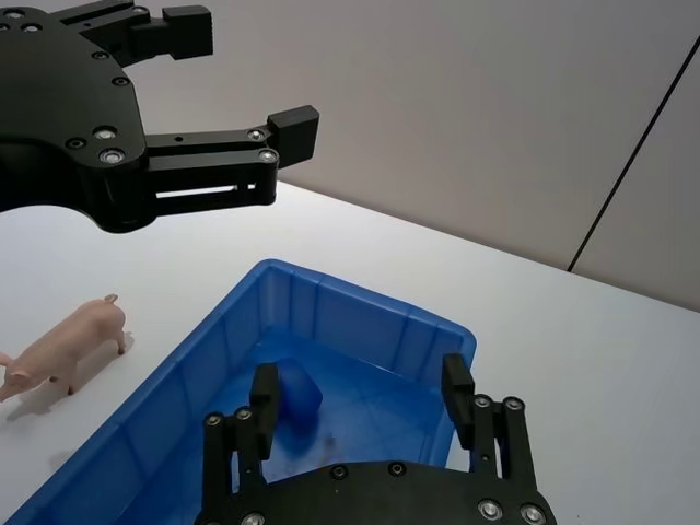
sensor-to-pale pink pig doll at (65, 345) distance: 30 cm
point (457, 114) distance from lens: 47 cm
point (307, 336) z-depth: 38 cm
lens-to-point (398, 403) distance: 35 cm
point (533, 154) depth from viewpoint: 46 cm
